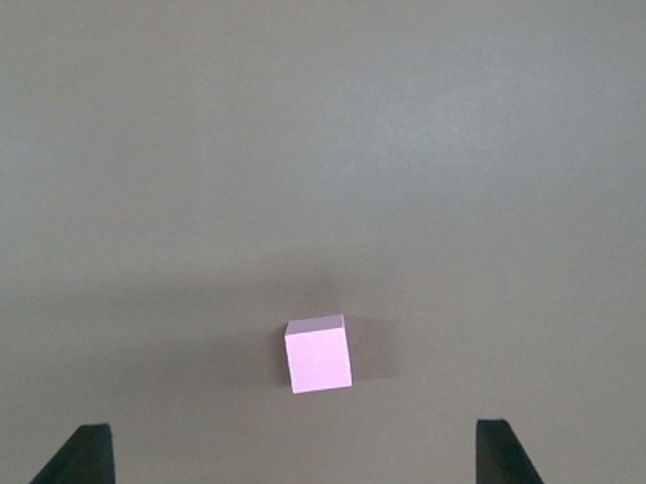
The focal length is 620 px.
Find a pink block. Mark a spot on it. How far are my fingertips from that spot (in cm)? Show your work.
Where the fingertips would meet: at (296, 432), depth ~ 16.4 cm
Pink block: at (317, 341), depth ~ 61.7 cm
Forward = object depth - fingertip depth = 61.7 - 16.4 = 45.3 cm
Right of the fingertips ~ -0.8 cm
Down from the fingertips ~ 7.4 cm
Distance = sqrt(forward**2 + right**2 + down**2) = sqrt(45.3**2 + (-0.8)**2 + 7.4**2) = 45.9 cm
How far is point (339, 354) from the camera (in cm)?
61.7
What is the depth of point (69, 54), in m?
0.664
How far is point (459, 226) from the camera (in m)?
0.666
